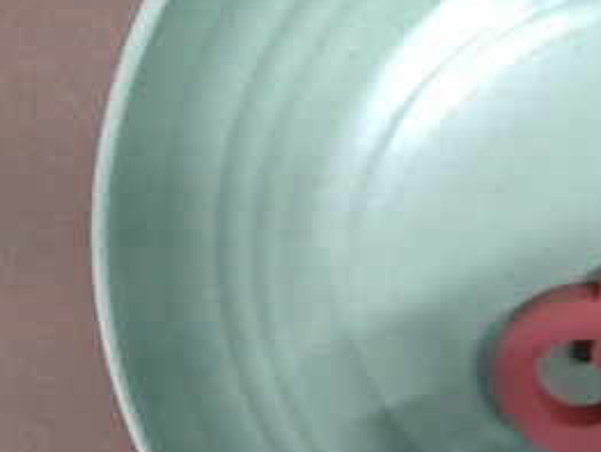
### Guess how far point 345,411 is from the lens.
182mm

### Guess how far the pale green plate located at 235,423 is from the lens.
183mm

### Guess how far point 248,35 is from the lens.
155mm

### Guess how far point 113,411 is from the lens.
211mm

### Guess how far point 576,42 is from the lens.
142mm

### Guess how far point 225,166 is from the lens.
168mm

